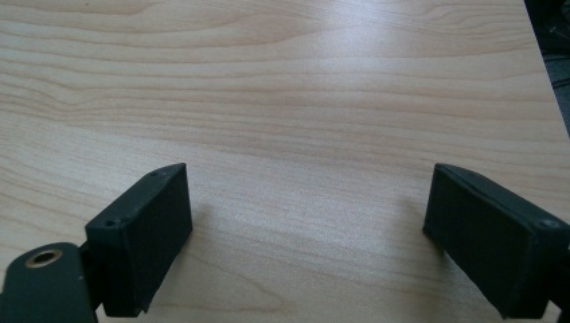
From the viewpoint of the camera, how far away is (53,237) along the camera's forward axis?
0.103 meters

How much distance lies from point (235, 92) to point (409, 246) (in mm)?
95

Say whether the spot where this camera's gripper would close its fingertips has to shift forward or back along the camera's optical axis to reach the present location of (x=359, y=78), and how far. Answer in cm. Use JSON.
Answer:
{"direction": "forward", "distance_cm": 2.4}

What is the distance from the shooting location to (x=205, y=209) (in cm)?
10.7

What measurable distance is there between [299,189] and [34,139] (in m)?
0.113

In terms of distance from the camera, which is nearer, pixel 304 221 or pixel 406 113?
pixel 304 221

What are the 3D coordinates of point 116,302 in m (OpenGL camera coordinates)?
(-0.037, -0.031, -0.063)

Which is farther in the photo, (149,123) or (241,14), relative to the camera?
(241,14)

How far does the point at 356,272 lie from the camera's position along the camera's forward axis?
0.320 feet

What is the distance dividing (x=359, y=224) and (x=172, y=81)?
0.341 ft

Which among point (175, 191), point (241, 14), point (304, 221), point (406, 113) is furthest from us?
point (241, 14)

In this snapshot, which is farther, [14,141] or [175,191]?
[14,141]

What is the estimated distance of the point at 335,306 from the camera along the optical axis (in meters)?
0.093

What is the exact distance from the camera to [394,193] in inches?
4.35

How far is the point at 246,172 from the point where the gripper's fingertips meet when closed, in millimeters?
24

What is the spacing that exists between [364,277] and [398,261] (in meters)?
0.013

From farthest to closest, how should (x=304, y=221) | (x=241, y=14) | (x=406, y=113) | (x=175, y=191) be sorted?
(x=241, y=14) → (x=406, y=113) → (x=304, y=221) → (x=175, y=191)

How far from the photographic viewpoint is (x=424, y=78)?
13.7 cm

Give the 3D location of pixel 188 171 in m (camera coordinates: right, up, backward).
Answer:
(-0.038, -0.004, -0.115)

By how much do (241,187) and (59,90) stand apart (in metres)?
0.099

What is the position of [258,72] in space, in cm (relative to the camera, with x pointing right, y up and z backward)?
(-1.2, 4.2, -13.9)

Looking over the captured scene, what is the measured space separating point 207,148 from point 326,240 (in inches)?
2.32

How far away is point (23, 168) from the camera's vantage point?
11.5 centimetres

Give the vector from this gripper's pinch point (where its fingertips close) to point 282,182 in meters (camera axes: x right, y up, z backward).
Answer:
(-0.009, -0.002, 0.000)

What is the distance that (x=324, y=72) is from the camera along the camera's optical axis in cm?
13.9

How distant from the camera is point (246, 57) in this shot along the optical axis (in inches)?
5.63

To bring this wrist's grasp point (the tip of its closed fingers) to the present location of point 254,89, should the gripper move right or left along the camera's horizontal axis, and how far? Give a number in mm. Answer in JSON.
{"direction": "left", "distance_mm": 22}
